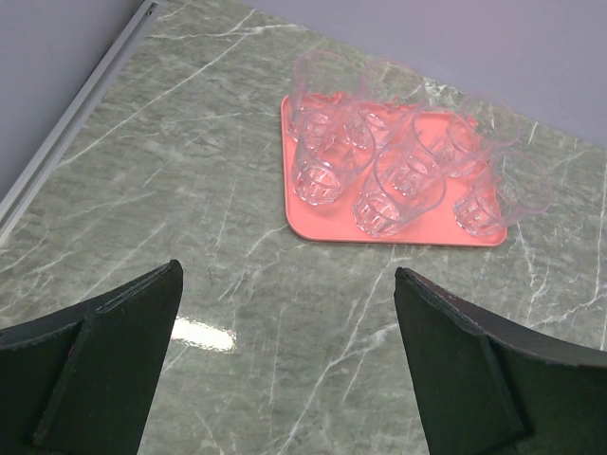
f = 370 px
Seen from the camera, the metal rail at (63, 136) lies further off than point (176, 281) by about 27.8 centimetres.
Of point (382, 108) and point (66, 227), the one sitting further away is point (382, 108).
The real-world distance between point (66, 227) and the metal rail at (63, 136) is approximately 12.2 centimetres.
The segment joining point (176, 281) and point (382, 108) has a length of 47.8 centimetres.
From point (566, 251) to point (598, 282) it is 6.0 centimetres.
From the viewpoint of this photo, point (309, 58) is 55.7 centimetres away.
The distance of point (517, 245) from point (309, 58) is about 40.4 centimetres.
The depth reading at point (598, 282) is 51.9 centimetres.
